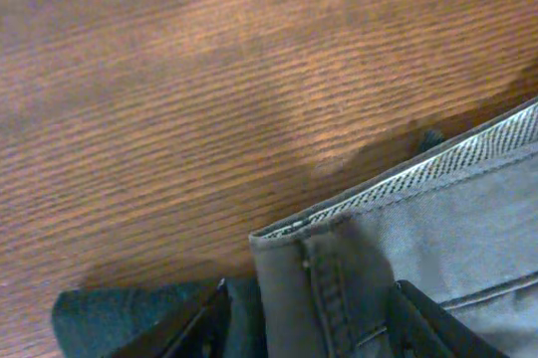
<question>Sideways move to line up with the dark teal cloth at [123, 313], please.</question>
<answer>57 millimetres left</answer>
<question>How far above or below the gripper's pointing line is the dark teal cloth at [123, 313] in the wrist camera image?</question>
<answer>8 millimetres down</answer>
